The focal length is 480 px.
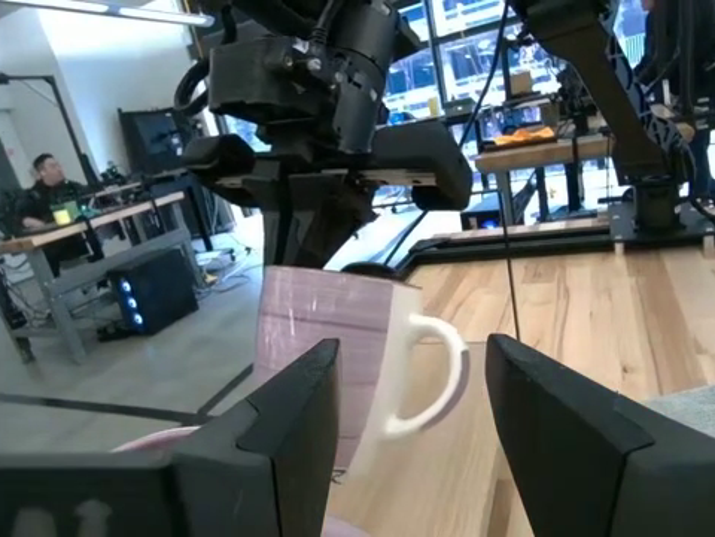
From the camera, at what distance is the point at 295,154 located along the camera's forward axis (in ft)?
0.835

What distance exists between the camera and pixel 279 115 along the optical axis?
0.252m

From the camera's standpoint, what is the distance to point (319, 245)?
0.903ft

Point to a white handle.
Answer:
[429, 375]

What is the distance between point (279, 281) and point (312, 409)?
146 millimetres

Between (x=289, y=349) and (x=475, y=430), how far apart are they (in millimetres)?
195

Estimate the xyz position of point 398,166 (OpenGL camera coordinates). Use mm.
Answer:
(21, 54, -253)

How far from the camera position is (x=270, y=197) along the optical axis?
268 millimetres

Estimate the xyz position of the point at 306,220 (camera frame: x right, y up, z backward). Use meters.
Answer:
(-0.029, 0.027, -0.269)

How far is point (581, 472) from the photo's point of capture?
6.6 centimetres

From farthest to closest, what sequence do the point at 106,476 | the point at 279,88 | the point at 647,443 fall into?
the point at 279,88
the point at 647,443
the point at 106,476

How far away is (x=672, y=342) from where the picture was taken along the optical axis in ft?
1.362

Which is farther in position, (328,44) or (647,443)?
(328,44)

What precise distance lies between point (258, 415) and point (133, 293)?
2928mm

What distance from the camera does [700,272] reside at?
527 millimetres

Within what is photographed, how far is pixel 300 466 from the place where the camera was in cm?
6.8

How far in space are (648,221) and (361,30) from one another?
20.92 inches

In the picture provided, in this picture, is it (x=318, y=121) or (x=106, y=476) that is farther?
(x=318, y=121)
